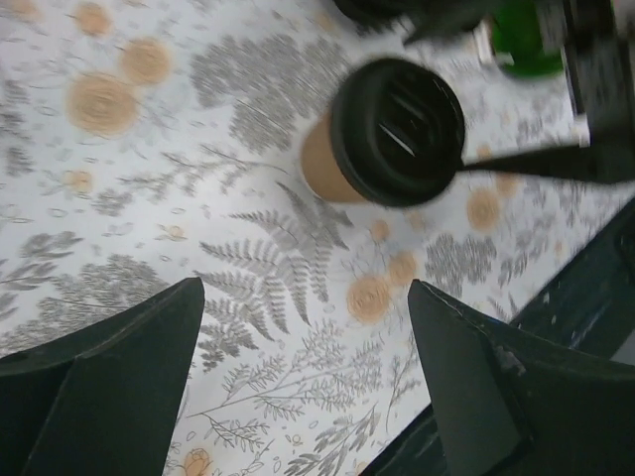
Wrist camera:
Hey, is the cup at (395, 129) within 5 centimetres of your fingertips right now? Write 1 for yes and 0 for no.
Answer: 0
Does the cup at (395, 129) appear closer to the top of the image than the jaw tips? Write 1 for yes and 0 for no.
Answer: 1
